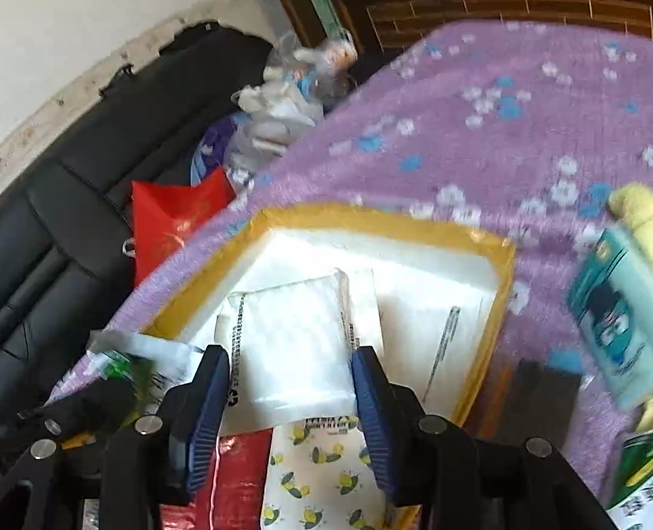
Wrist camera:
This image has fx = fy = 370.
> Give an estimate of the distance between the surface at column 382, row 381 and the surface at column 296, row 239. [inches] Reply in plain English.
Close to 6.9 inches.
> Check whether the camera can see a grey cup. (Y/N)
N
> Order the surface at column 198, row 31 and the surface at column 36, row 399 by distance to the camera: which is closest? Reply in plain English.
It looks like the surface at column 36, row 399 is nearer.
> Range to the white flat pouch at column 293, row 345? [inches] Reply in plain English.
Depth: 5.2 inches.
